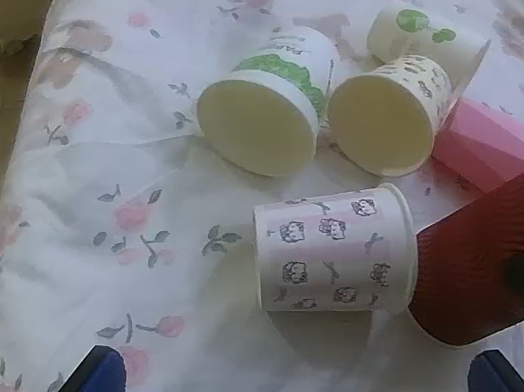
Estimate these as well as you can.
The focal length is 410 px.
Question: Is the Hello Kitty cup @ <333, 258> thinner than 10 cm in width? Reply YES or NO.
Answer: YES

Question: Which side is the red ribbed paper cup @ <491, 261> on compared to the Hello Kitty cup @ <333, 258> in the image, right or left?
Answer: right

